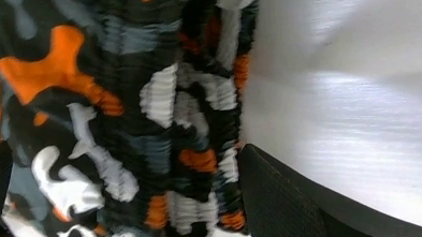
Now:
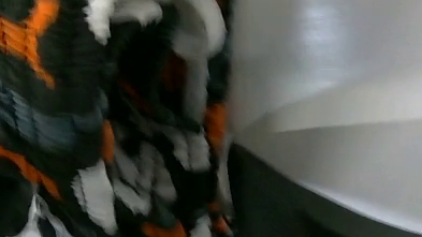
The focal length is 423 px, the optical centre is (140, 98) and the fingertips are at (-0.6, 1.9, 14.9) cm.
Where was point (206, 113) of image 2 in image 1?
[235, 61]
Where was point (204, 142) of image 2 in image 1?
[232, 86]
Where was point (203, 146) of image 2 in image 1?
[231, 89]
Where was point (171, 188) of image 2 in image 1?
[204, 125]
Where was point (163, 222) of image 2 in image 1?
[200, 145]
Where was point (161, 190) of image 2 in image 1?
[196, 127]
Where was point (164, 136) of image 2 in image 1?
[199, 85]
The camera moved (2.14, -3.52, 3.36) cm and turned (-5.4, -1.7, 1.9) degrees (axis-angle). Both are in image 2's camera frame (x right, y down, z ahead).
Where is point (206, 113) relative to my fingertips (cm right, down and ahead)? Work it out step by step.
In image 1: (235, 61)
Lens distortion: small
Without the rotation = (235, 61) rotated by (5.4, 1.7, -1.9) degrees = (248, 17)
Parallax in y = 17 - 113 = -96 px
Pixels from centre = 17 - 98 = -81 px
Depth = (focal length * move down - pixels from centre * move ahead) / parallax = (423 * (-3.52) - (-81) * 3.36) / (-96) = (-1488.96 - (-272.16)) / (-96) = -1216.8 / (-96) = 12.7 cm
Right of the camera = (x - centre x) * depth / focal length = (206 - 140) * 12.7 / 423 = 2.0 cm
Down from the camera = (y - centre y) * depth / focal length = (113 - 98) * 12.7 / 423 = 0.5 cm
From the fingertips = (right, down, depth) - fingertips = (2.0, 0.5, 12.7) - (-0.6, 1.9, 14.9) = (2.6, -1.4, -2.2) cm
Between the fingers? no
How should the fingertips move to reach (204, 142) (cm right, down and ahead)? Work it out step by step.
In image 1: (232, 86)
Lens distortion: small
Without the rotation = (232, 86) rotated by (5.4, 1.7, -1.9) degrees = (245, 42)
Parallax in y = 42 - 142 = -100 px
Pixels from centre = 42 - 98 = -56 px
Depth = (focal length * move down - pixels from centre * move ahead) / parallax = (423 * (-3.52) - (-56) * 3.36) / (-100) = (-1488.96 - (-188.16)) / (-100) = -1300.8 / (-100) = 13.0 cm
Right of the camera = (x - centre x) * depth / focal length = (204 - 140) * 13.0 / 423 = 2.0 cm
Down from the camera = (y - centre y) * depth / focal length = (142 - 98) * 13.0 / 423 = 1.4 cm
From the fingertips = (right, down, depth) - fingertips = (2.0, 1.4, 13.0) - (-0.6, 1.9, 14.9) = (2.6, -0.5, -1.9) cm
Between the fingers? no
